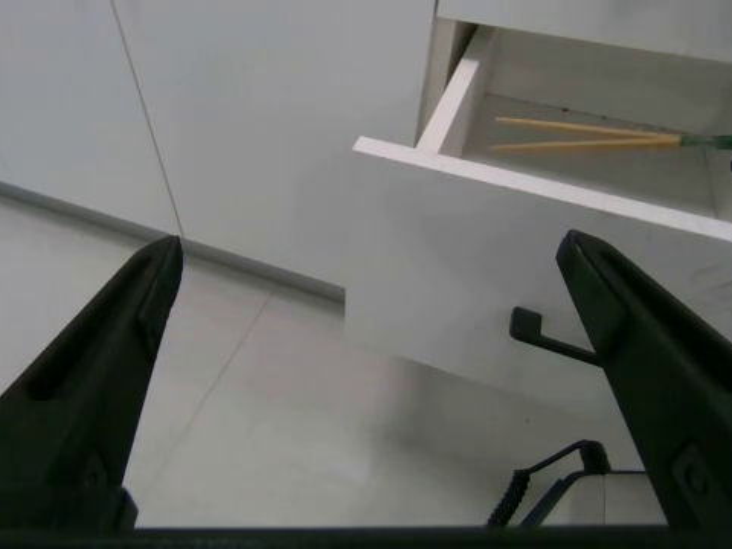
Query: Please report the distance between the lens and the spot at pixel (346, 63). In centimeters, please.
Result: Roughly 53.4 centimeters from the viewpoint.
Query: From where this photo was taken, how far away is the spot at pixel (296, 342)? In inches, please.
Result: Estimated at 32.2 inches.
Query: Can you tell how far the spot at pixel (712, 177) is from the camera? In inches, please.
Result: Looks like 23.8 inches.
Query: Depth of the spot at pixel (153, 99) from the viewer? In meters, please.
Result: Its depth is about 0.653 meters.
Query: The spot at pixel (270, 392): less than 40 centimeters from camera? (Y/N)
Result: N.
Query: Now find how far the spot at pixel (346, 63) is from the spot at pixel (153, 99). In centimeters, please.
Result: Around 29.0 centimeters, point to point.
